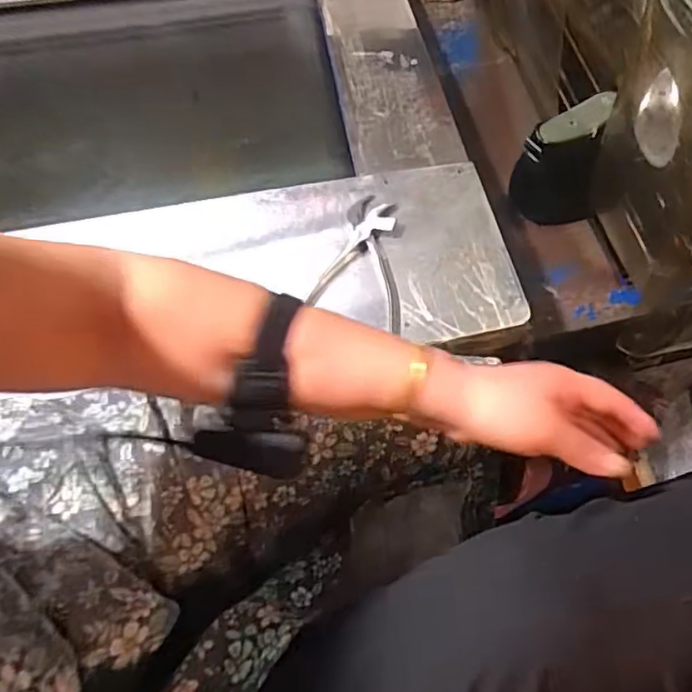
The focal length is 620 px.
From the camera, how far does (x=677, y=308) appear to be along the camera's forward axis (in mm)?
609

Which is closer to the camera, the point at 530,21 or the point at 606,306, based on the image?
the point at 606,306

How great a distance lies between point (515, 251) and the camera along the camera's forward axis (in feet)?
2.343

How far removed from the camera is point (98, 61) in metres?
0.891

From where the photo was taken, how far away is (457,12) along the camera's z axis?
37.72 inches

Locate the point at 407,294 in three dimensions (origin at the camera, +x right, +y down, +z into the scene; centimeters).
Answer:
(6.7, -5.5, 60.3)

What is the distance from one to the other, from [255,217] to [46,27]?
533 mm

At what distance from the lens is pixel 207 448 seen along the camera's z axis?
0.430 metres

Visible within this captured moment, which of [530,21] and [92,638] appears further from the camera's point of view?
[530,21]

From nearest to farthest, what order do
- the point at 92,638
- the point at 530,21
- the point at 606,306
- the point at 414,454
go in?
the point at 92,638 → the point at 414,454 → the point at 606,306 → the point at 530,21

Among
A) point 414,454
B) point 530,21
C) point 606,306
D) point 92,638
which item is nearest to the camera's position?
point 92,638

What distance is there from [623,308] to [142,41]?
0.739 m

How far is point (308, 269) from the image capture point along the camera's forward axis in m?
0.638

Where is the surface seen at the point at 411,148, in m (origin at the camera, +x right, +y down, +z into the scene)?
(0.083, -0.240, 0.708)

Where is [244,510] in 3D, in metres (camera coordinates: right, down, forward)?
(-0.063, 0.112, 0.496)

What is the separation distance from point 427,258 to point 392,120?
22.3 centimetres

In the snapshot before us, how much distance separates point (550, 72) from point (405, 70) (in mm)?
254

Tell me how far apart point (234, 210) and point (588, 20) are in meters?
0.884

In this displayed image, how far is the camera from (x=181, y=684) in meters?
0.396

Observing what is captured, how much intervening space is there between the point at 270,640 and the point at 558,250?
49.4cm

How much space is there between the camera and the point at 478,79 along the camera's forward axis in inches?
34.03

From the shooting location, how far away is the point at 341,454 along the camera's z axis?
49.4 cm

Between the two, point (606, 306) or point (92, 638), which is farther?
point (606, 306)
